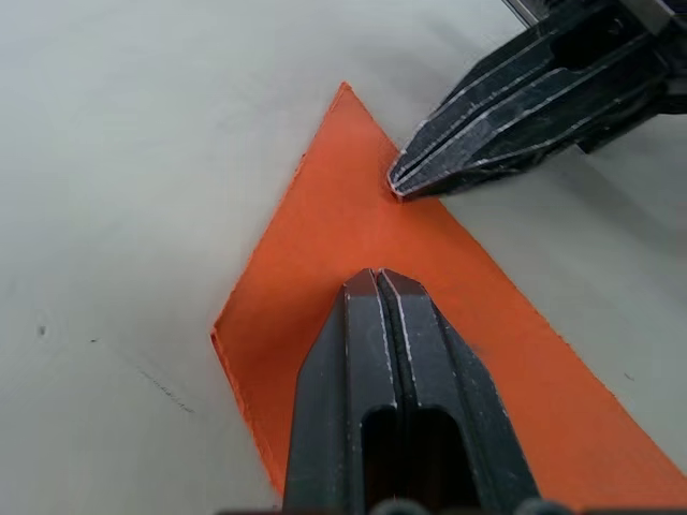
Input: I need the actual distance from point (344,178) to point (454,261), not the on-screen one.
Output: 0.038 m
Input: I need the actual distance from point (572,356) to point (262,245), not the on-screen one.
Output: 0.086 m
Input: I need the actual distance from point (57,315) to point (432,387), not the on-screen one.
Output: 0.087 m
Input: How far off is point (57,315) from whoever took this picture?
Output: 0.096 m
